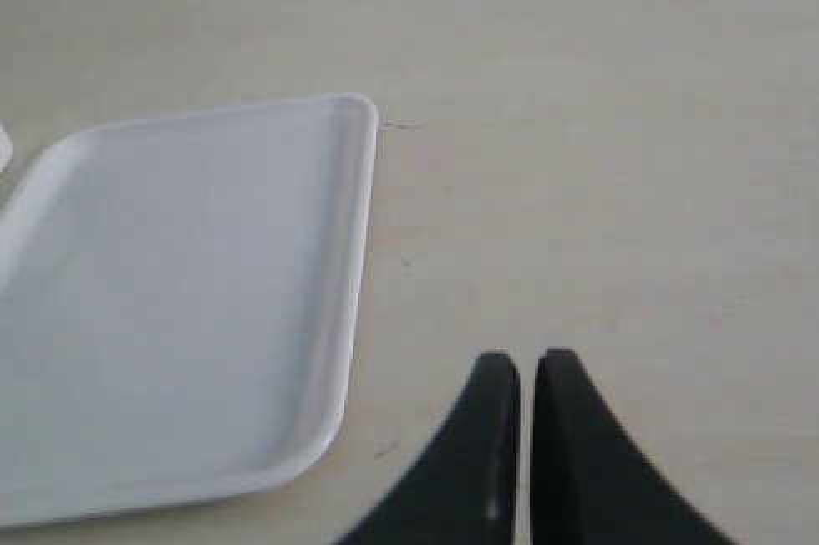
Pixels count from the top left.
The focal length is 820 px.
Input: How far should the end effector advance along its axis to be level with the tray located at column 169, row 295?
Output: 25cm ahead.
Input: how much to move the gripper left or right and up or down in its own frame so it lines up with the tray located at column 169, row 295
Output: Move the gripper 17cm left and 11cm down.
